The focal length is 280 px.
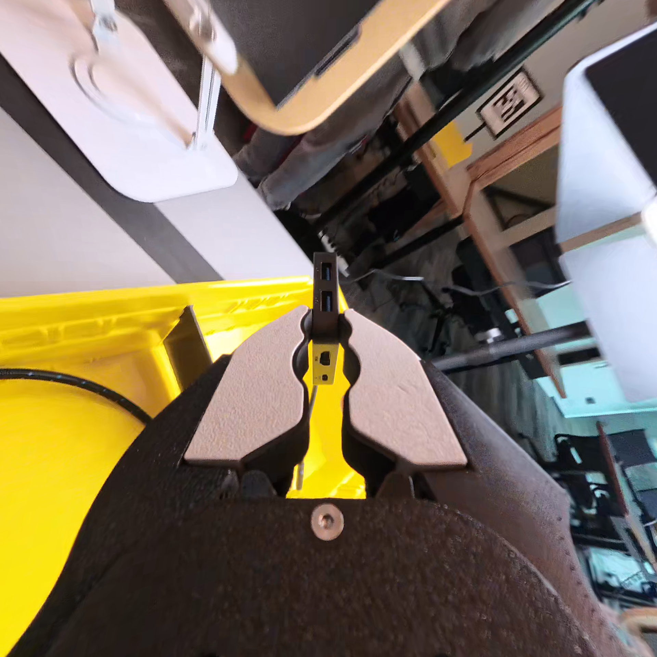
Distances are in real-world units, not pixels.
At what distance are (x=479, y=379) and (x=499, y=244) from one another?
169.5cm

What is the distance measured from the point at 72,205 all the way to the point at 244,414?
0.939 feet

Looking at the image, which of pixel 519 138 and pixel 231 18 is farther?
pixel 519 138

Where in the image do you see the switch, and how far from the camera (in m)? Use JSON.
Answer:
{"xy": [325, 313], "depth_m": 0.131}

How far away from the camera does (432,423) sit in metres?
0.073

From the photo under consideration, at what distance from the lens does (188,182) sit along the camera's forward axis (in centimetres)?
31.9

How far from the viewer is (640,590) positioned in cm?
278.1

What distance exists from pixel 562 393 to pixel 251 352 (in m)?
1.959

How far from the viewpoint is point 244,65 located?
196mm

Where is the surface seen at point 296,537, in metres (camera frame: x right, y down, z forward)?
(-0.005, 0.036, 0.047)

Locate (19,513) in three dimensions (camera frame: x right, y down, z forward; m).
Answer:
(-0.184, 0.110, 0.165)

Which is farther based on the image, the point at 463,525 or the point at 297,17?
the point at 297,17

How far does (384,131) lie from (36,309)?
145.9cm

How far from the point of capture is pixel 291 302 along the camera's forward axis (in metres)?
0.303

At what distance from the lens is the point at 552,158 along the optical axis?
15.456 ft

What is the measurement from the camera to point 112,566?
4.6 cm

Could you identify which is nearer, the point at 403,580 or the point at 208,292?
the point at 403,580

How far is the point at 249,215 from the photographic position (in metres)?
0.375
